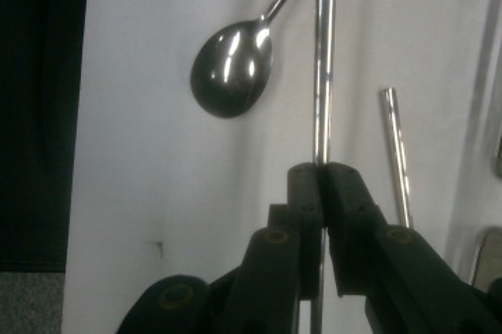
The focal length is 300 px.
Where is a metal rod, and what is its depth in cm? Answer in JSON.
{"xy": [389, 95], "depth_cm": 17.8}
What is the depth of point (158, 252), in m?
0.17
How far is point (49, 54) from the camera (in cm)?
19.6
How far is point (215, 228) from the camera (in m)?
0.17
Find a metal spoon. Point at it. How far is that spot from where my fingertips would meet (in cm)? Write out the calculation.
Where the fingertips would meet: at (317, 185), depth ≈ 11.2 cm
Metal spoon: at (232, 68), depth ≈ 15.2 cm
Forward = object depth − fingertip depth = 15.2 − 11.2 = 4.0 cm
Right of the fingertips ≈ -4.0 cm
Down from the fingertips ≈ -5.6 cm
Straight-line distance = √(forward² + right² + down²) = √(4.0² + (-4.0)² + (-5.6)²) = 8.0 cm
